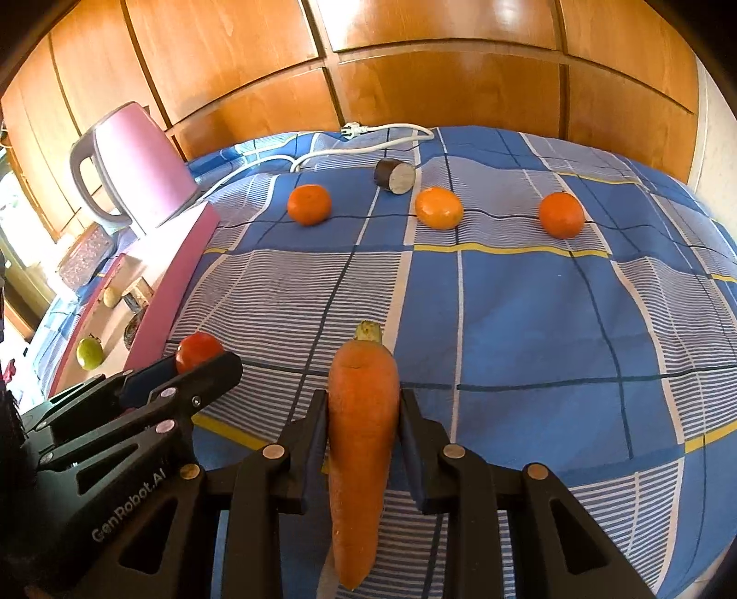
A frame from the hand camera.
The z-distance from the camera to the spot at pixel (292,463) is 7 cm.
The distance of the spot at pixel (550,280) from the spot at pixel (531,366) is about 7 cm.
Comparing how far the spot at pixel (457,434) and the spot at pixel (299,317) are from the camera, the nearer is the spot at pixel (457,434).
Of the spot at pixel (550,280) and the spot at pixel (480,390), the lower depth value goes to the spot at pixel (480,390).
The distance from the spot at pixel (480,390) to the spot at pixel (471,338) is 3 cm.
In this image, the depth of the spot at pixel (531,366) is roughly 12 cm.
